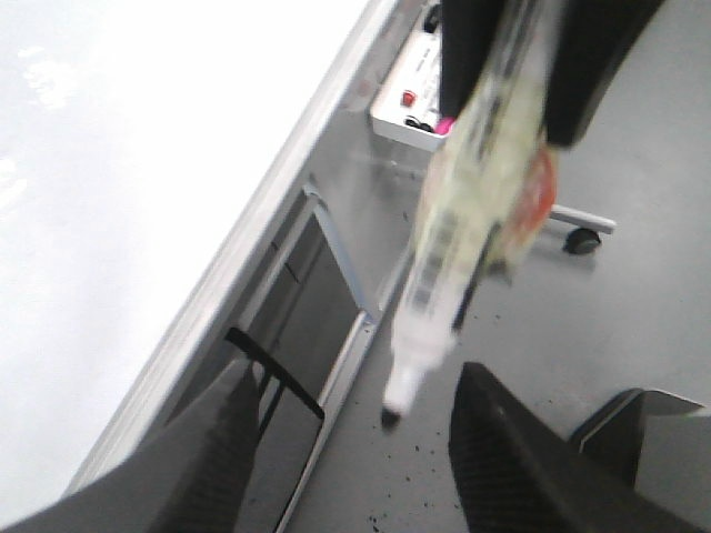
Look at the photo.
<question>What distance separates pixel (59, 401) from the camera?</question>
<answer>26.5 centimeters</answer>
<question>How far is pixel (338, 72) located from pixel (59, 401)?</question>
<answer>25.7 centimeters</answer>
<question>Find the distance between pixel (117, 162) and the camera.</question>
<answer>28.3 centimeters</answer>
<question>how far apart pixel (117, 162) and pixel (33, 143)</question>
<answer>3.7 centimeters</answer>
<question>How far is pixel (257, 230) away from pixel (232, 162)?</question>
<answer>4.3 centimeters</answer>
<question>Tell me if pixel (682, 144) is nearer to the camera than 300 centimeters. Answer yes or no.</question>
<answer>yes</answer>
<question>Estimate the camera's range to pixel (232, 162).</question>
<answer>32.5 centimeters</answer>
